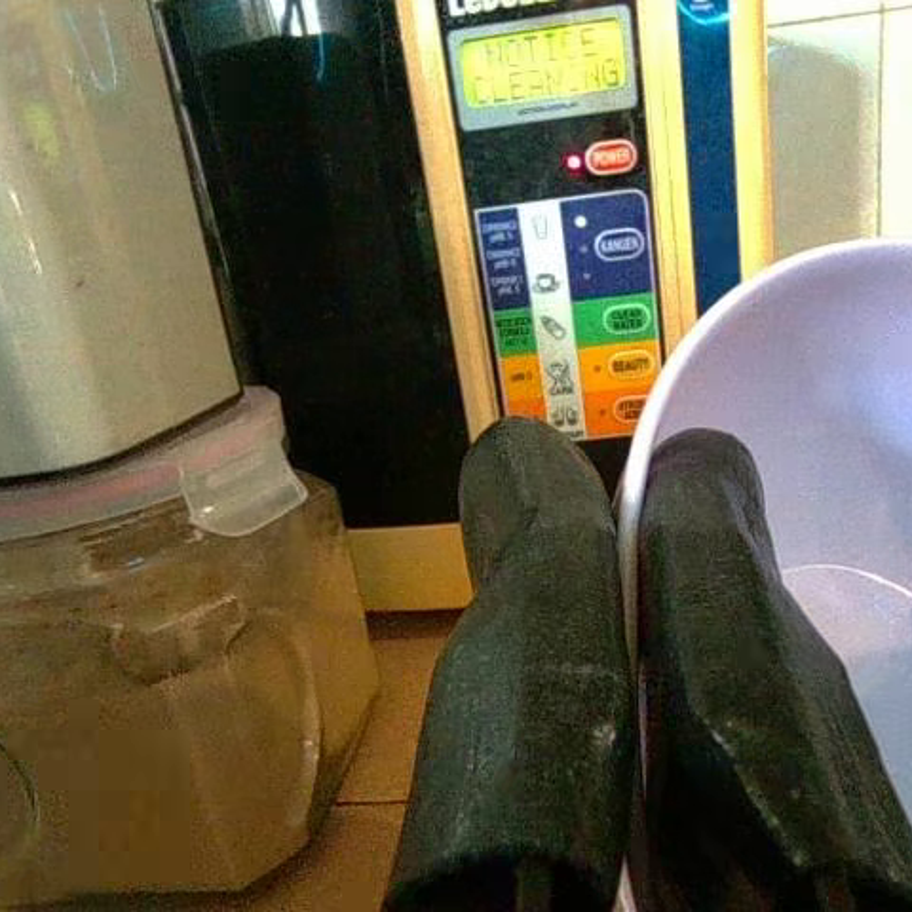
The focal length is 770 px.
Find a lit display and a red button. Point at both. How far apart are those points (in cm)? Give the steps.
Lit display: pixel (540, 63), depth: about 28.3 cm
Red button: pixel (610, 156), depth: about 29.4 cm
Gap in the image plane: about 4.1 cm
Depth gap = 29.4 - 28.3 = 1.1 cm
Straight-line distance = sqrt(gap in the image plane^2 + depth gap^2) = sqrt(4.1^2 + 1.1^2) = 4.2 cm
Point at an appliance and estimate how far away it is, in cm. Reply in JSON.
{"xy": [593, 249], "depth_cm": 30.5}
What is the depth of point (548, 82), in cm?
28.6
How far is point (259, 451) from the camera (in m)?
0.242
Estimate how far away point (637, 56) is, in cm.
28.2
